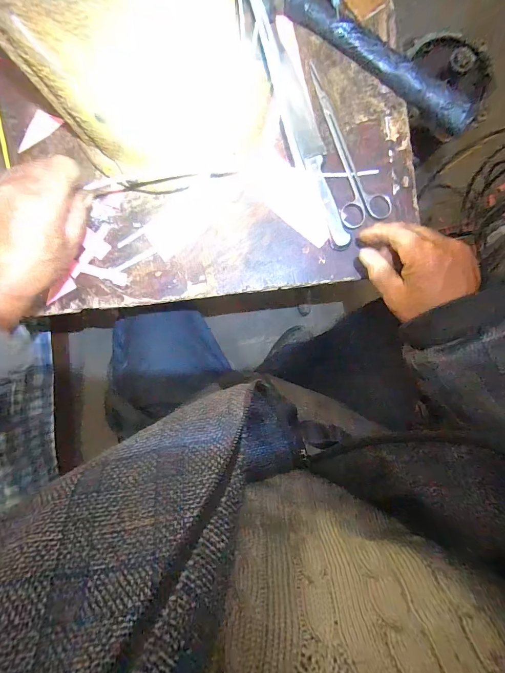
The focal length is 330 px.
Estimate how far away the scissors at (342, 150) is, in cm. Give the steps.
Opposite edges: (309, 63), (364, 222)
Real span parallel to the image plane ≈ 20.7 cm
Apparent span = sqrt((364 - 309)^2 + (222 - 63)^2) = 168 px
Distance from the camera = focal length * real span / apparent span = 330 * 20.7 / 168 = 40.7 cm
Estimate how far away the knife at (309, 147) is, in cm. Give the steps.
Opposite edges: (276, 19), (340, 249)
Real span parallel to the image plane ≈ 29.1 cm
Apparent span = sqrt((340 - 276)^2 + (249 - 19)^2) = 239 px
Distance from the camera = focal length * real span / apparent span = 330 * 29.1 / 239 = 40.2 cm
